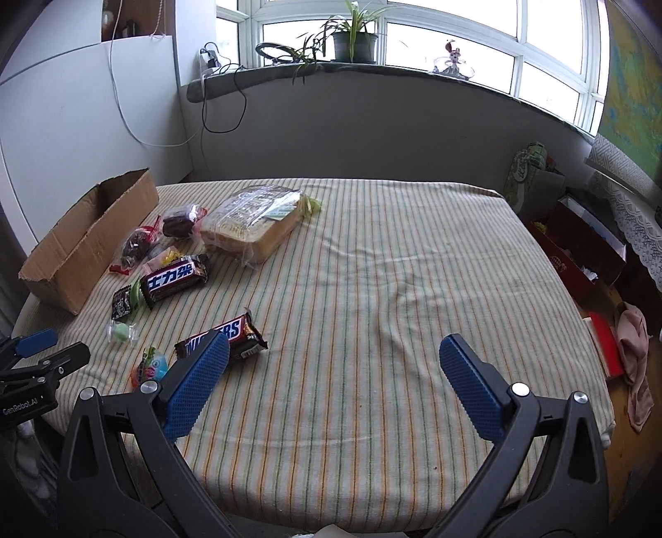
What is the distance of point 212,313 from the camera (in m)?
0.203

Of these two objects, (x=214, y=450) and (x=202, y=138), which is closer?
(x=214, y=450)

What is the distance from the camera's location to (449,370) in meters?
0.092

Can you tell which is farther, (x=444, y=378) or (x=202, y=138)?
(x=202, y=138)

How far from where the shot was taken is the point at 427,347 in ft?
0.597

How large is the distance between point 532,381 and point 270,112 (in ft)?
2.639

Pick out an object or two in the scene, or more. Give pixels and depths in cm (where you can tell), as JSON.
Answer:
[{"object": "potted plant", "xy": [352, 37]}, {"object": "bagged bread loaf", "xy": [257, 223], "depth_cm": 23.7}, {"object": "striped cloth", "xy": [372, 269], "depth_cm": 24.5}]

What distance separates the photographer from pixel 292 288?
0.228 m

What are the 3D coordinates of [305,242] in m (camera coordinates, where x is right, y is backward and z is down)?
(-0.029, -0.275, -0.021)

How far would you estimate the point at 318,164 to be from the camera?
0.743 m

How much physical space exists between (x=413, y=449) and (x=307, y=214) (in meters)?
0.267

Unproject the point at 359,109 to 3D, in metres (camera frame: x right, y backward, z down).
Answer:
(0.077, -0.624, -0.427)

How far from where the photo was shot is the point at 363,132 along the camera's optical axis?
2.187ft

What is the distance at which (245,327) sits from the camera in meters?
0.170

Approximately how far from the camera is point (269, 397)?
0.504 ft

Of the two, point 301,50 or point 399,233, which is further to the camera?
point 301,50

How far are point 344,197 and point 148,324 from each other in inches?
11.27

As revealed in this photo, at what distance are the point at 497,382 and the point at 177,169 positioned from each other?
0.903 m
